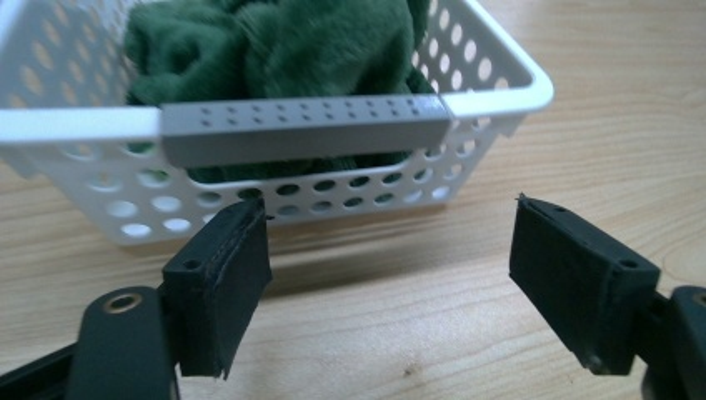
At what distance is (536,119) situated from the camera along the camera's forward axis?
24.2 cm

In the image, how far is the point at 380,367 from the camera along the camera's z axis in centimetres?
13.3

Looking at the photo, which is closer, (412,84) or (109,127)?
(109,127)

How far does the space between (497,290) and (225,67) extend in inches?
5.66

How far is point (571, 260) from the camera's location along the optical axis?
0.077 m

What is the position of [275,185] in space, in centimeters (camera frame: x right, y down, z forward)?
(-2.8, -0.5, 13.1)

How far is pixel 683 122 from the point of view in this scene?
10.46 inches

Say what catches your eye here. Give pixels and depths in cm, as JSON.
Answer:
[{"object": "green cloth", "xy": [275, 45], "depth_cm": 11.3}]

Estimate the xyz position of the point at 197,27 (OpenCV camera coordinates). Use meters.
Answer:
(-0.074, -0.081, 0.169)

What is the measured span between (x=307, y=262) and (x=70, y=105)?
106mm

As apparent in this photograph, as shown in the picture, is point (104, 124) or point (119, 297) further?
point (104, 124)

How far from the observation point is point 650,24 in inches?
14.70

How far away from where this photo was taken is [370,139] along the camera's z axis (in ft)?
0.349

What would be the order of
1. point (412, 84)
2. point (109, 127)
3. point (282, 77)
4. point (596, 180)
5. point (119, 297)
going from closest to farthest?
point (119, 297) < point (109, 127) < point (282, 77) < point (412, 84) < point (596, 180)

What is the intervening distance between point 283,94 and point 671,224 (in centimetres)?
22.3

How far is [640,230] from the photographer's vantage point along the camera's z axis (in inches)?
7.60

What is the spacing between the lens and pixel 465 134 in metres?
0.133

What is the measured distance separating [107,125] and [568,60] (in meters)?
0.334
